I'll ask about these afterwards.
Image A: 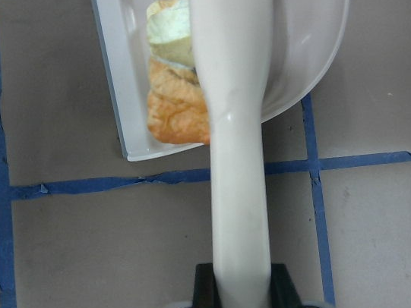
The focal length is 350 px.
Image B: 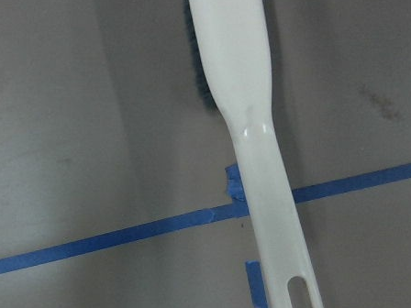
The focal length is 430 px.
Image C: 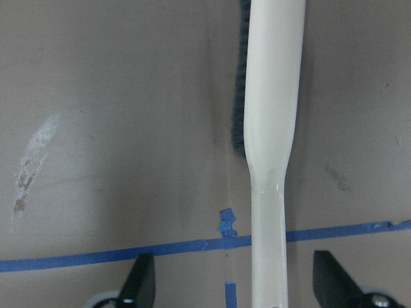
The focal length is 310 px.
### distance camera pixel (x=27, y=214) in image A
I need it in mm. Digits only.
240

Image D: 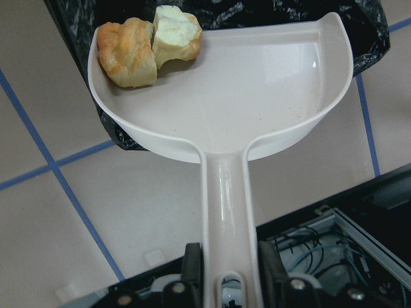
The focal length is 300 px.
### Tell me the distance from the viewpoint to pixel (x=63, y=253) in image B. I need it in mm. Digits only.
282

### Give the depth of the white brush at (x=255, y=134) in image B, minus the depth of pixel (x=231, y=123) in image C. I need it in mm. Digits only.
-43

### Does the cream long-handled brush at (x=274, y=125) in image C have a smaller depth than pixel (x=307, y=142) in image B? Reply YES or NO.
YES

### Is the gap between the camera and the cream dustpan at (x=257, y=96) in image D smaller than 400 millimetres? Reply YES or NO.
YES

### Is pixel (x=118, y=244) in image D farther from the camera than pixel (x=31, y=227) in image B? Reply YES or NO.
YES

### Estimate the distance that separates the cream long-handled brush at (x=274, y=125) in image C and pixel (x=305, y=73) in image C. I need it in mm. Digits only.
85

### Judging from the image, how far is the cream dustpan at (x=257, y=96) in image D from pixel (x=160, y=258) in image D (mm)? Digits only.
399

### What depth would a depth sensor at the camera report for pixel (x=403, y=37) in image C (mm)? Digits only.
271

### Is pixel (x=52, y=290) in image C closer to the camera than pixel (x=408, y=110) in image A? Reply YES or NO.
YES

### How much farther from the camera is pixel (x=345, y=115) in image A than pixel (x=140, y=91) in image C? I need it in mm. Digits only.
50

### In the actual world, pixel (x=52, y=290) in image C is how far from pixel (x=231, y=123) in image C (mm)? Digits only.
216

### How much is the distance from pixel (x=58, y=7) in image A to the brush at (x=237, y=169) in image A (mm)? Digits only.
199

